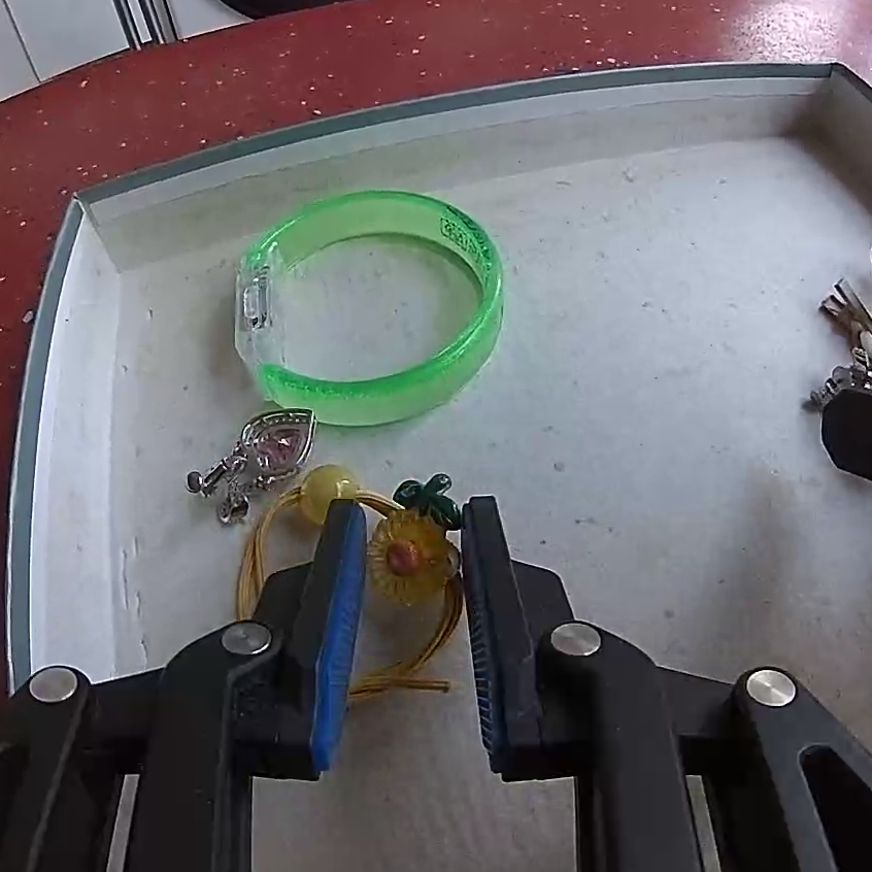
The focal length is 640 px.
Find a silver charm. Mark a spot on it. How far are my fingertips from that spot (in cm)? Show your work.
Where the fingertips would meet: at (413, 520), depth: about 13.1 cm
Silver charm: at (273, 447), depth: about 14.9 cm
Forward = object depth - fingertip depth = 14.9 - 13.1 = 1.8 cm
Right of the fingertips: about -3.4 cm
Down from the fingertips: about -1.2 cm
Total distance = sqrt(forward^2 + right^2 + down^2) = sqrt(1.8^2 + (-3.4)^2 + (-1.2)^2) = 4.0 cm
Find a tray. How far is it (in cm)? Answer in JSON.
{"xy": [674, 219], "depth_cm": 19.1}
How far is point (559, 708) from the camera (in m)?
0.067
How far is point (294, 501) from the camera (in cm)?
14.5
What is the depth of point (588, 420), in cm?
15.2
